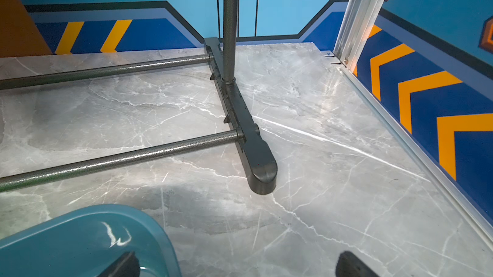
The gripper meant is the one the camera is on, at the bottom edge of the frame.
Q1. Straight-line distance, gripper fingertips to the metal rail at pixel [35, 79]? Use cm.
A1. 41.5 cm

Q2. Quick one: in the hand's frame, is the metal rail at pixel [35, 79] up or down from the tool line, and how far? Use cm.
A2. 3.3 cm up

